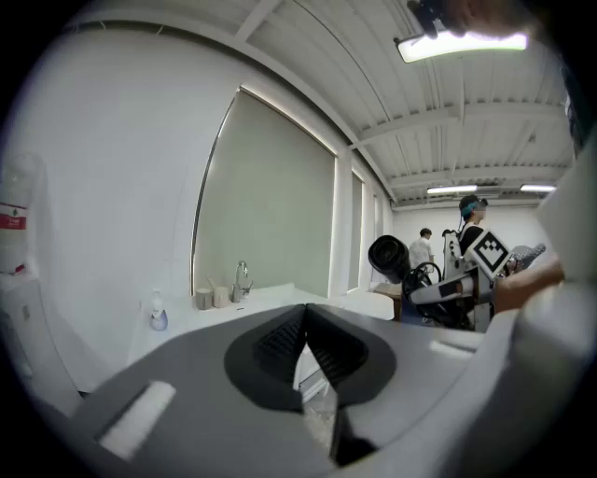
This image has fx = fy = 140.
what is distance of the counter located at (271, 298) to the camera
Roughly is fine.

around 0.89 meters

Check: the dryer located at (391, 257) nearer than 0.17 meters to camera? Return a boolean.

false

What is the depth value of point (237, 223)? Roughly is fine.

around 0.94 meters

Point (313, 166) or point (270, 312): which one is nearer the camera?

point (270, 312)

